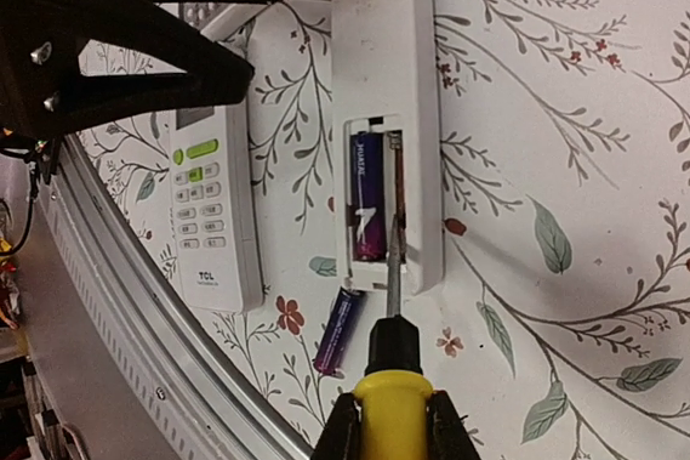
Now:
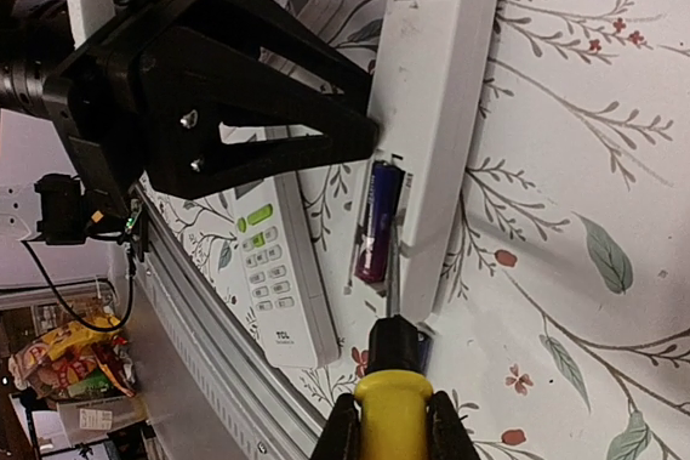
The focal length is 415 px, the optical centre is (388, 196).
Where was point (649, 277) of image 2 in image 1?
[585, 262]
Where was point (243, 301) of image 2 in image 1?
[160, 237]
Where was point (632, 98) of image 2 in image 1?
[599, 109]
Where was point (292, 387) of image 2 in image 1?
[202, 331]
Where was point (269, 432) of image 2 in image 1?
[169, 376]
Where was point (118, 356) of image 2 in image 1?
[4, 284]
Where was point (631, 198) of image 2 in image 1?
[581, 192]
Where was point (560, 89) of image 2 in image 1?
[536, 86]
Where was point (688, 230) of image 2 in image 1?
[625, 228]
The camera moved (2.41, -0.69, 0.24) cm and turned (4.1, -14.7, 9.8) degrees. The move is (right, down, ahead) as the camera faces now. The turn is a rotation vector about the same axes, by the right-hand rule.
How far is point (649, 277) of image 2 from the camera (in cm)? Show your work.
In image 1: (585, 262)
Lens distortion: too large to triangulate
Estimated depth ≈ 10.2 cm
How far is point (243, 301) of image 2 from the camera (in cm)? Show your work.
In image 1: (160, 237)
Lens distortion: too large to triangulate
Estimated depth ≈ 26.9 cm
